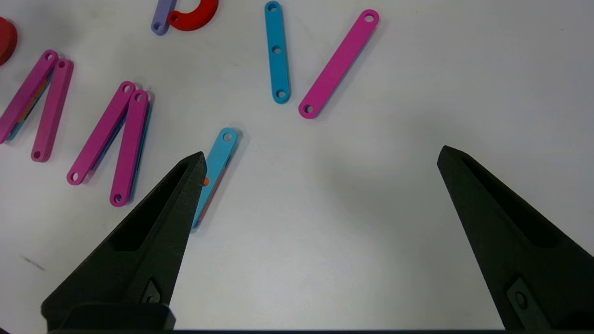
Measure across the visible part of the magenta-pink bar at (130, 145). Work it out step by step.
Real size ≈ 12.8 cm
Endpoints: (118, 206), (142, 90)
Size in the image = √((142 - 118)² + (206 - 90)²) = 118 px
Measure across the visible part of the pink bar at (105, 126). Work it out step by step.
Real size ≈ 12.9 cm
Endpoints: (72, 184), (131, 82)
Size in the image = √((131 - 72)² + (184 - 82)²) = 118 px
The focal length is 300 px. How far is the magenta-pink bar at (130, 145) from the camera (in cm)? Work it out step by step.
Depth = focal length · real size / size in the image = 300 · 12.8 / 118 = 32.5 cm
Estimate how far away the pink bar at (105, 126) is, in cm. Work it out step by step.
Depth = focal length · real size / size in the image = 300 · 12.9 / 118 = 32.8 cm
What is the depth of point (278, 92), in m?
0.314
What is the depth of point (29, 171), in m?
0.351
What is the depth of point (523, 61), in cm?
28.6
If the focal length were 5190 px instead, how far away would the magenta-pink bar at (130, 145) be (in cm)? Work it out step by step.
Depth = focal length · real size / size in the image = 5190 · 12.8 / 118 = 563.0 cm
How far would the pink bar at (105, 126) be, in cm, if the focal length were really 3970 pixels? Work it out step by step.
Depth = focal length · real size / size in the image = 3970 · 12.9 / 118 = 434.0 cm
